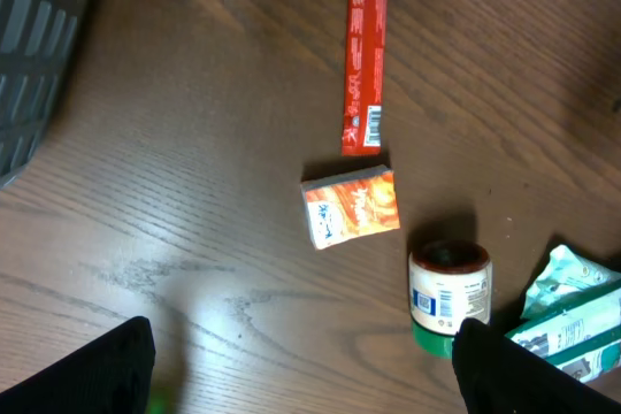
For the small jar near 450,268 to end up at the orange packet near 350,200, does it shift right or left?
Left
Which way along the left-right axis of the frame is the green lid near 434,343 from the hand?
Right
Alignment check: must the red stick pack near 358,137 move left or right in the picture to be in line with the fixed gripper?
Left
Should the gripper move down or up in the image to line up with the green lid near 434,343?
Down
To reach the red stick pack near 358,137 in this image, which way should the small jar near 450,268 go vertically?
Up
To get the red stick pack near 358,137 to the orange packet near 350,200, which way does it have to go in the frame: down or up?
Down
